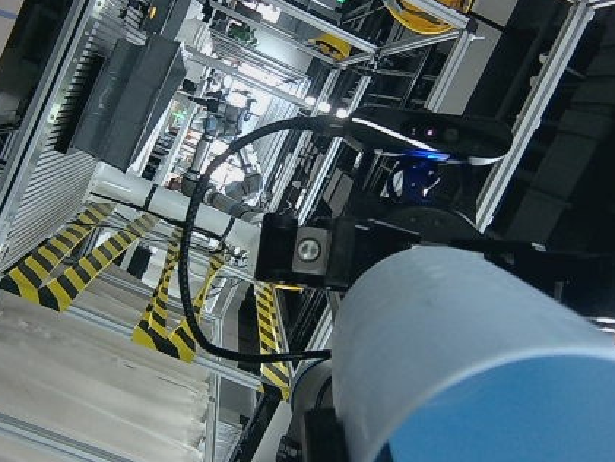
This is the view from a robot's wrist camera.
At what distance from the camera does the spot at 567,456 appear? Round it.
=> roughly 18 centimeters
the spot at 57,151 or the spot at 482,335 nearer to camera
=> the spot at 482,335
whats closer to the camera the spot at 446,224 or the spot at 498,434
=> the spot at 498,434
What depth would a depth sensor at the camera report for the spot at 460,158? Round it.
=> roughly 34 centimeters
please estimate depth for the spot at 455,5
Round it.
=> roughly 187 centimeters
